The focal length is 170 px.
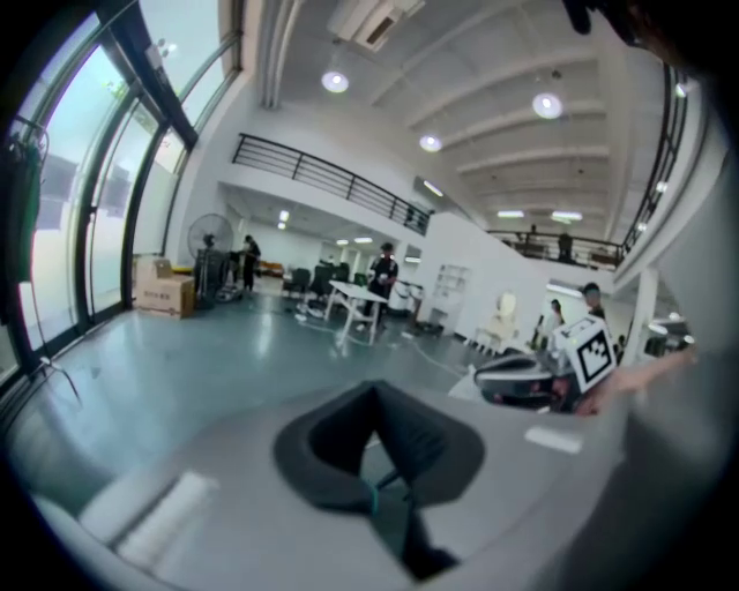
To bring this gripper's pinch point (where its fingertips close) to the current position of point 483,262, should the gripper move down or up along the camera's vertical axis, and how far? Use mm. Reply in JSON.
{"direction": "up", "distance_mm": 935}

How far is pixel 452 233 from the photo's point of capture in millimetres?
4822

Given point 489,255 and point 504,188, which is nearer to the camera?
point 489,255

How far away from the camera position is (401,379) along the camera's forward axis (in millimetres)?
1862

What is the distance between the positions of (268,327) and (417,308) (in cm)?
382.8

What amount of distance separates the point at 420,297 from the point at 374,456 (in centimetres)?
464.8

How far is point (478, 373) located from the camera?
8.49 inches

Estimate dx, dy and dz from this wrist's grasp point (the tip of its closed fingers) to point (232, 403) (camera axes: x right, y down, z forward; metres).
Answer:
(-0.975, 0.693, 0.790)

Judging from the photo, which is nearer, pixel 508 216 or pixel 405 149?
pixel 405 149

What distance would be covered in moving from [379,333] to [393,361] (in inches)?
40.78

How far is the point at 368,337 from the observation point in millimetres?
2912

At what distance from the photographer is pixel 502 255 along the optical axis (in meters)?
3.573

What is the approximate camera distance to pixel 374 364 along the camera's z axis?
6.794 ft

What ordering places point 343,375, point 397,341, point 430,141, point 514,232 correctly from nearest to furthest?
1. point 343,375
2. point 397,341
3. point 430,141
4. point 514,232

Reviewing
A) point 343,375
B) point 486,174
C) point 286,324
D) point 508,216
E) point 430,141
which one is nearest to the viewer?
point 343,375

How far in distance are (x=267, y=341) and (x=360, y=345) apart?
128.2 cm

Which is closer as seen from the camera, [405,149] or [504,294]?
[504,294]

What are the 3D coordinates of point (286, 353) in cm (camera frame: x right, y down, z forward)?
(-94.0, 63.8, 176.7)

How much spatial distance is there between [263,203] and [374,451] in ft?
19.189

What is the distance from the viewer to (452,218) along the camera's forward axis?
487.2 cm

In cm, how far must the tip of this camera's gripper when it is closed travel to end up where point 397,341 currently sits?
310.0

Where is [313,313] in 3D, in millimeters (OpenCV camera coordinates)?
(-1109, 321, 3213)

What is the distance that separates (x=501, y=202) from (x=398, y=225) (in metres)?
5.781

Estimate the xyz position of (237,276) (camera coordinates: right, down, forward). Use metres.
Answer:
(-4.438, -0.672, 4.880)

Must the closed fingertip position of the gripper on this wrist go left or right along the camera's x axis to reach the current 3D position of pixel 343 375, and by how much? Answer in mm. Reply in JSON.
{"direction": "left", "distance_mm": 293}

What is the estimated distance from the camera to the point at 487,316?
377.0 centimetres

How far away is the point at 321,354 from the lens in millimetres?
1959
